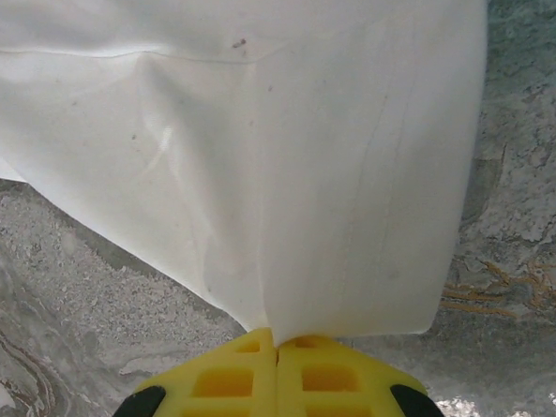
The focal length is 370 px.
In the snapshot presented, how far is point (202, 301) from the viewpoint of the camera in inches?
6.53

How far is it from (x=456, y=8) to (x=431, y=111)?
3.3 centimetres

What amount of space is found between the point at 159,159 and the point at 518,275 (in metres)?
0.144

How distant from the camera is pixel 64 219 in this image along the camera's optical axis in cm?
19.4

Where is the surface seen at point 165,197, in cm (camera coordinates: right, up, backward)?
(-5.0, 0.5, -16.4)

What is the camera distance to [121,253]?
18.1 centimetres

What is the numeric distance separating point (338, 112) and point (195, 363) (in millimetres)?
95

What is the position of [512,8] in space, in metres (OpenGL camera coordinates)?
(0.072, 0.062, -0.113)

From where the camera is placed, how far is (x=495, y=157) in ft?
0.387

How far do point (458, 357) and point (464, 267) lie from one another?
0.032 meters

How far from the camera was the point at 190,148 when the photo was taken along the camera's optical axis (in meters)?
0.152

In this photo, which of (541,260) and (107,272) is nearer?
(541,260)

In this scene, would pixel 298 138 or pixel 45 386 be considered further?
pixel 45 386

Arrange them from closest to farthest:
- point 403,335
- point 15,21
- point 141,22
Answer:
1. point 403,335
2. point 141,22
3. point 15,21

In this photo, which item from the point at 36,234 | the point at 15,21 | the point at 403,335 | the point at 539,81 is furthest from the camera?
the point at 36,234

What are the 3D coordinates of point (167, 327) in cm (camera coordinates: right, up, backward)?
(-5.3, -5.7, -17.5)

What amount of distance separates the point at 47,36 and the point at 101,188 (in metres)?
0.078

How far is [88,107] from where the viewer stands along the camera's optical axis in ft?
0.565

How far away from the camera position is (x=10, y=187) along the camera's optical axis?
0.209 meters

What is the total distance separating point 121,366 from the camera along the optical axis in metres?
0.189

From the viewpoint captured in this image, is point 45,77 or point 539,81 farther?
point 45,77

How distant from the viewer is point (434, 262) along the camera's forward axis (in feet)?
0.417

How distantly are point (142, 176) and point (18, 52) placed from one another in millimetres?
92
